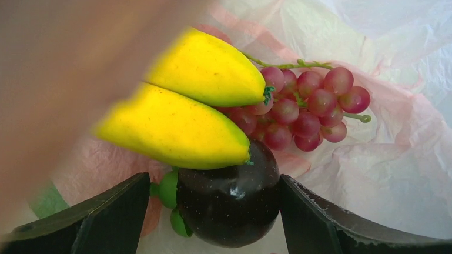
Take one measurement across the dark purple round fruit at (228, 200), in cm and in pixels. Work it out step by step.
Physical size: about 5.4 cm
Edge pixels: (183, 220), (280, 178)
Apparent size = sqrt((280 - 183)^2 + (220 - 178)^2) = 106 px
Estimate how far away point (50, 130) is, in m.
0.145
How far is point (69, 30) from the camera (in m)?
0.149
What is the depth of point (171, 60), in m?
0.111
